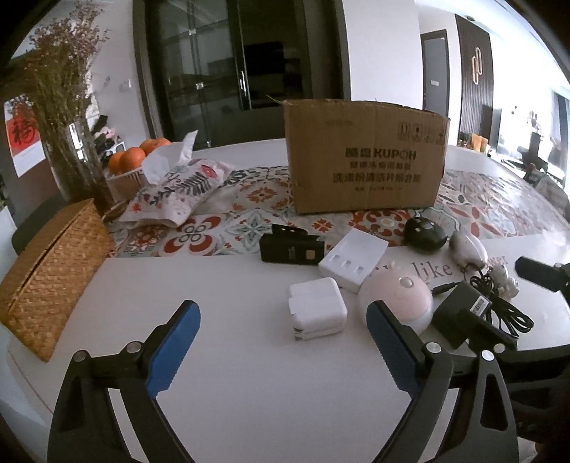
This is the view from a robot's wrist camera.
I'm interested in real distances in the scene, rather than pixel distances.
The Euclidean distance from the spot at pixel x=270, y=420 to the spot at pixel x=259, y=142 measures 0.75 m.
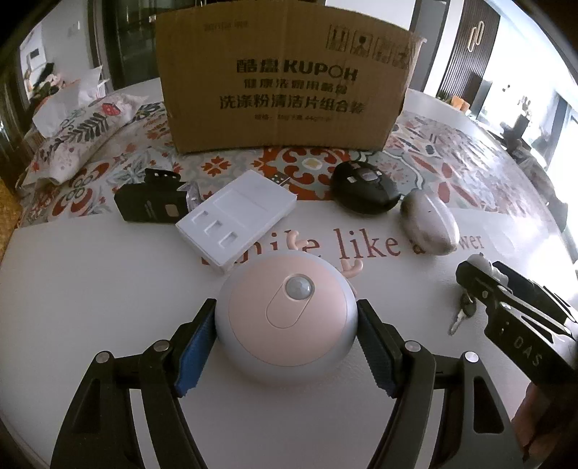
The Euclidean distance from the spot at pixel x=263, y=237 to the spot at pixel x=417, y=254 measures 0.12 m.
